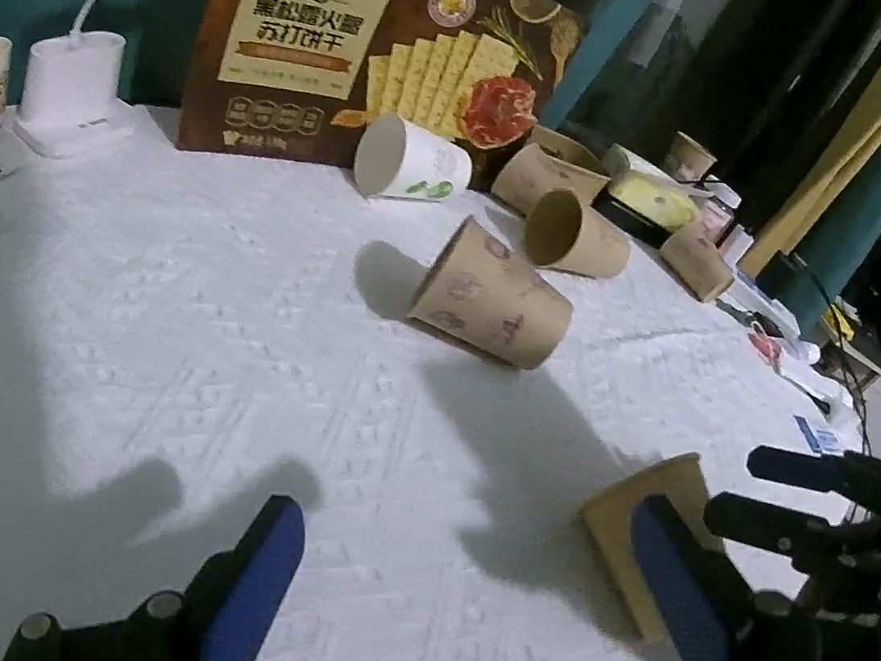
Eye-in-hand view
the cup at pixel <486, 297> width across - 5.7 cm.
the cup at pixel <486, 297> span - 8.6 cm.
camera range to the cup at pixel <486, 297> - 27.4 cm.
